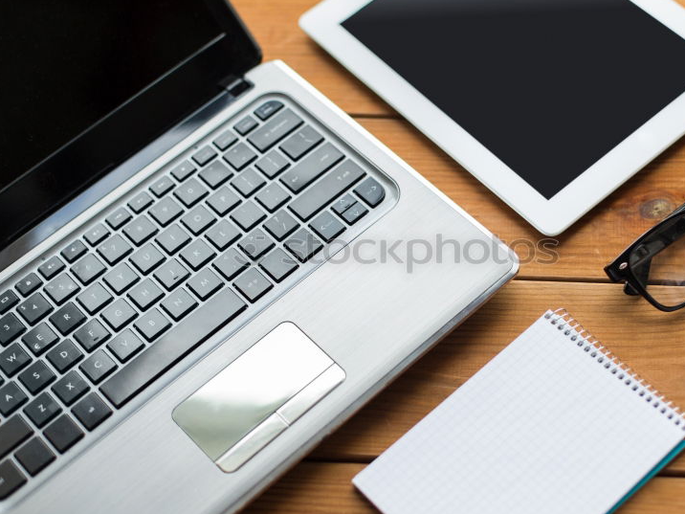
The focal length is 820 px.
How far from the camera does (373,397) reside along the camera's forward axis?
60 centimetres

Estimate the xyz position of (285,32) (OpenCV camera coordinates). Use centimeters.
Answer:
(-6, -22, 80)

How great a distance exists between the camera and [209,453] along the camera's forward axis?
1.88 ft

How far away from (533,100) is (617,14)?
12cm

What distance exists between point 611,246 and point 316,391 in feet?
0.90

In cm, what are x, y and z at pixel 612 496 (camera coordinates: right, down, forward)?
(19, 17, 56)

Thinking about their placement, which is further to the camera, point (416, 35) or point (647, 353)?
point (416, 35)

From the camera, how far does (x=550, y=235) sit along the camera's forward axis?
657 millimetres

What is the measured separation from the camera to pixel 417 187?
2.11ft

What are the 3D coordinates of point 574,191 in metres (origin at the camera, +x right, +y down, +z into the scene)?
(0.19, -0.05, 0.65)

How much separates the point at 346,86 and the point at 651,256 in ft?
1.03

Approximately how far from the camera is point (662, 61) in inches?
27.3

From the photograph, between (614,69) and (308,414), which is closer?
(308,414)

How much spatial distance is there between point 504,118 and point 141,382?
0.36 metres

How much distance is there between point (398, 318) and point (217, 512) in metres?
0.18

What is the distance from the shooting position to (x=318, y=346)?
598 millimetres

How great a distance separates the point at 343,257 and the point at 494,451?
18cm

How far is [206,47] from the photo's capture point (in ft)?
2.22

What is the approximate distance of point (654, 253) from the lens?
64cm

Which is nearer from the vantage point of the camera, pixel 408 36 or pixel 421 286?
pixel 421 286

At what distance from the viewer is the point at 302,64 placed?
0.78 meters
